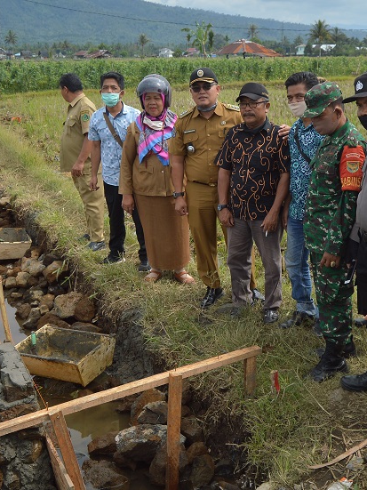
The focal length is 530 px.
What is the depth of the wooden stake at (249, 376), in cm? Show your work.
Edge pixels: (249, 357), (250, 396)
Actual span ~ 26.7 cm
Apparent span = sqrt((250 - 249)**2 + (396 - 357)**2) = 39 px
Depth = focal length * actual span / apparent span = 530 * 26.7 / 39 = 362.8 cm
